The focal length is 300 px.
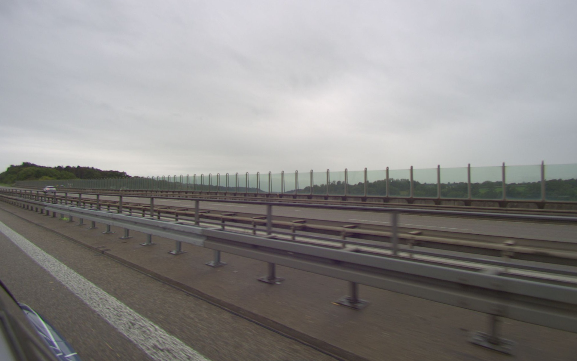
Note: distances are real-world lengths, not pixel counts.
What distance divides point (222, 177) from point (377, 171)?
21.8 meters

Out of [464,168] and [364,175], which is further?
[364,175]

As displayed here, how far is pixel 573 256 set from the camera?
3725mm

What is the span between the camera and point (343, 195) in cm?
2799

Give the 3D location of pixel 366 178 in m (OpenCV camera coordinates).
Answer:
(7.33, -0.10, 26.63)

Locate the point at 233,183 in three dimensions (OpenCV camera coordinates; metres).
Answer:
(-6.64, 0.51, 39.06)

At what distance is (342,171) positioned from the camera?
92.2 ft

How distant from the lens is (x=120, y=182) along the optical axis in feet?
214

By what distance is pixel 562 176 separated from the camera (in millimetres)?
18141

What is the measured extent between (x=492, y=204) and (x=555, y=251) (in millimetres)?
19514

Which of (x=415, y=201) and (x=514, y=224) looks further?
(x=415, y=201)

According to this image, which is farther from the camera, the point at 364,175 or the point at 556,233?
the point at 364,175

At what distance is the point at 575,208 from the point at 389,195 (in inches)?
439

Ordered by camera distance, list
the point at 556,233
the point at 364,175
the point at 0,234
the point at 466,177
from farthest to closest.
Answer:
the point at 364,175, the point at 466,177, the point at 556,233, the point at 0,234

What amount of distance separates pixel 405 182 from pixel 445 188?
2.98 m

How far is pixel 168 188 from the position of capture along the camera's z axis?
50.3 m

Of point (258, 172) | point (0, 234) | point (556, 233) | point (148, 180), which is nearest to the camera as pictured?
point (0, 234)

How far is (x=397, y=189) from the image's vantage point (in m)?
24.7

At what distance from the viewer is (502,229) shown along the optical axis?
44.1 feet

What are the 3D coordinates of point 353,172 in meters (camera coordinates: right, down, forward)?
(6.37, -0.60, 27.36)

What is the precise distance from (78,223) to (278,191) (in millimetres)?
23703

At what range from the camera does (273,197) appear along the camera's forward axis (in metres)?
33.7

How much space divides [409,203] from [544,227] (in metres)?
9.53
